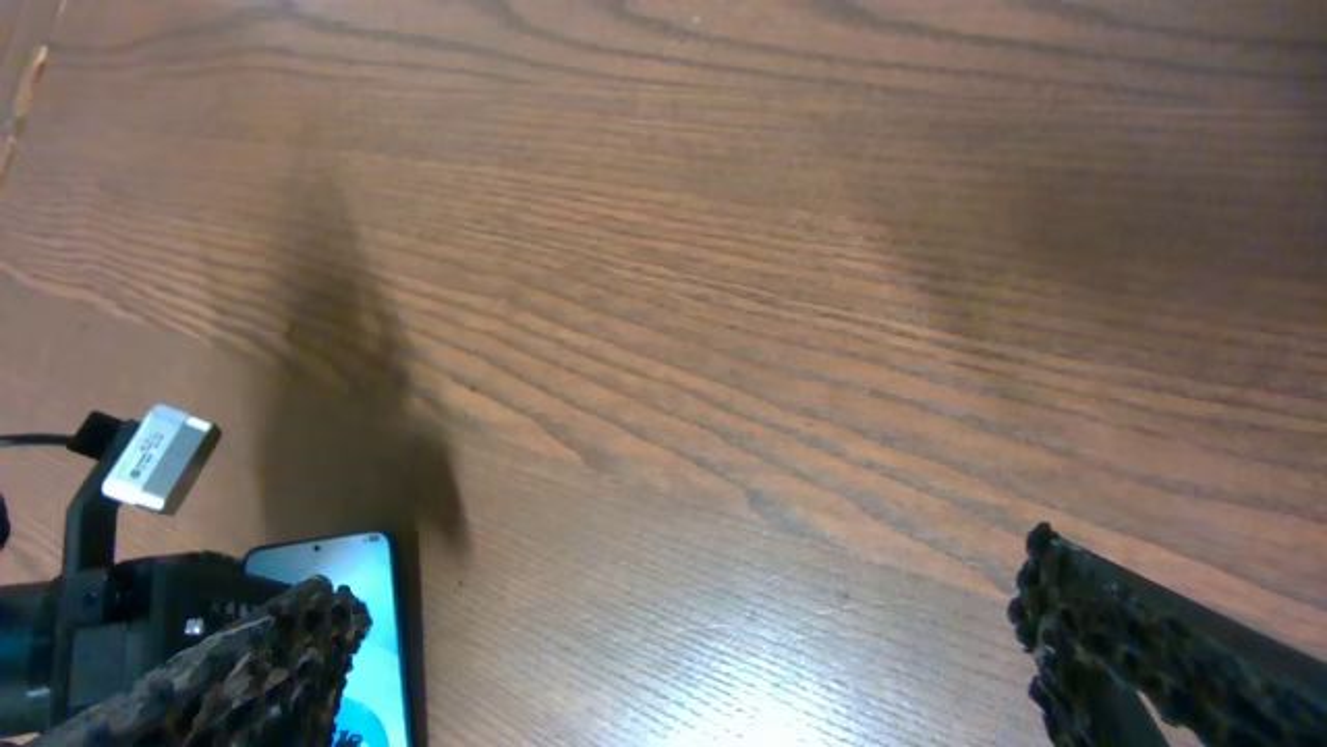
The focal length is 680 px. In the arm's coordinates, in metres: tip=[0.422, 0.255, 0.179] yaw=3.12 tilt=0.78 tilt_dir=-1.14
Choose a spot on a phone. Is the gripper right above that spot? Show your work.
Phone: at (353, 559)
Spot straight below the gripper: (850, 572)
Offset right in the image ≈ -0.243 m
Offset up in the image ≈ 0.002 m
Image right, in the arm's axes = (cos(yaw), sin(yaw)) = (cos(3.12), sin(3.12)) = (-1.000, 0.022)
Image up, in the arm's axes = (-sin(yaw), cos(yaw)) = (-0.022, -1.000)
Move = offset right × image right + offset up × image up = -0.243 × (-1.000, 0.022) + 0.002 × (-0.022, -1.000) = (0.243, -0.007) m
Target = tip + move = (0.422, 0.255) + (0.243, -0.007) = (0.665, 0.248) m
Length of the move = √(0.243² + (-0.007)²) = 0.243 m
Lined up (within 0.02 m)? 0.243 ≥ 0.02, so no
